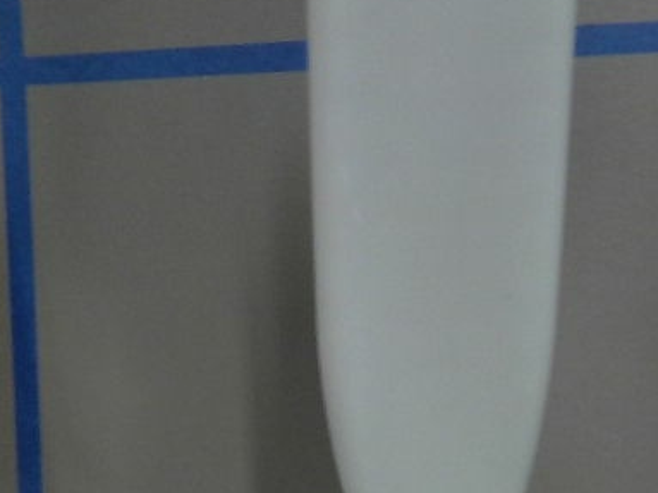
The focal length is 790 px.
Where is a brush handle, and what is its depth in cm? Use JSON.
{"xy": [438, 45], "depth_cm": 10.0}
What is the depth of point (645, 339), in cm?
27.1
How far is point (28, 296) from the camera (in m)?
0.292
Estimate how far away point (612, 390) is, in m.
0.274
